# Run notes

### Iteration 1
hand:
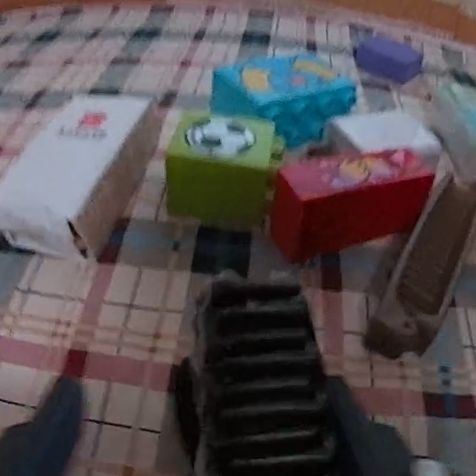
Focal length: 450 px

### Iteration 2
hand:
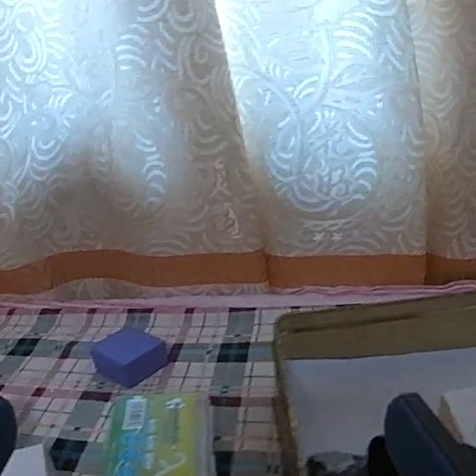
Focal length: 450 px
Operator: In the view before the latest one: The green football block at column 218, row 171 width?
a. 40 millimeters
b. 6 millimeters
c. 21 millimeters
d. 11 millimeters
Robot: a.
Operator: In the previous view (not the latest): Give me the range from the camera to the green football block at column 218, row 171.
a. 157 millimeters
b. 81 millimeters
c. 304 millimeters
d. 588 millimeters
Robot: a.
